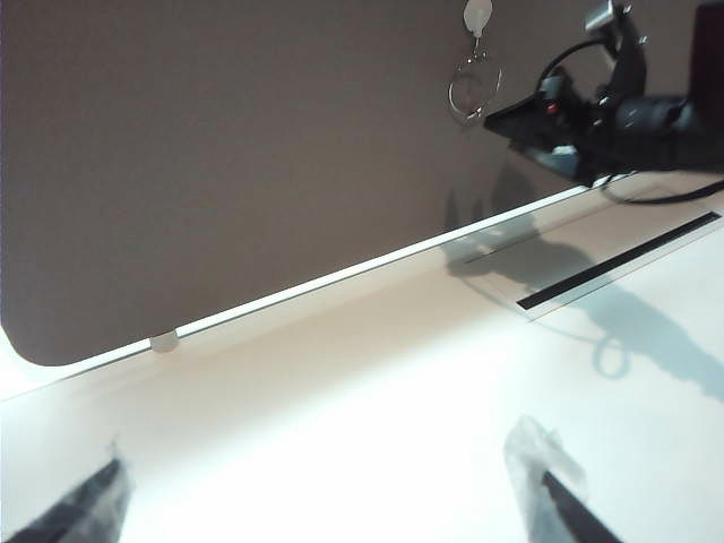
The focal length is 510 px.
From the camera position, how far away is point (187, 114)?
353mm

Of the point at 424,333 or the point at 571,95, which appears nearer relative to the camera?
the point at 571,95

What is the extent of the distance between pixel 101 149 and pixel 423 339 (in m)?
0.305

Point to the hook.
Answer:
[477, 16]

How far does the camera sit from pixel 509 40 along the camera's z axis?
0.481 metres

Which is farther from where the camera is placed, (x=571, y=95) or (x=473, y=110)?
(x=473, y=110)

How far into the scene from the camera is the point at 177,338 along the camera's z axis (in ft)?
1.526

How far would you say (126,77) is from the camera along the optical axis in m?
0.320

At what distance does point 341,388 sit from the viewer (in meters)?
0.434

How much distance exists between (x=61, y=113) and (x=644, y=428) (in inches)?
18.53

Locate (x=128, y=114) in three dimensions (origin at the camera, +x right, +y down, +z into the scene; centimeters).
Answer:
(-15.6, -10.2, 33.2)

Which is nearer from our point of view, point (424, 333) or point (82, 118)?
point (82, 118)

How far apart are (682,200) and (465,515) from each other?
1.914 ft

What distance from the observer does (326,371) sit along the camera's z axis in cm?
44.8

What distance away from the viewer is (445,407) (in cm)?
42.0

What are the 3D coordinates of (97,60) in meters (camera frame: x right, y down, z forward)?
(-0.162, -0.126, 0.306)

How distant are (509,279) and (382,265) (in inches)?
5.50

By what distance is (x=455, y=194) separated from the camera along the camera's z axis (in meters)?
0.559
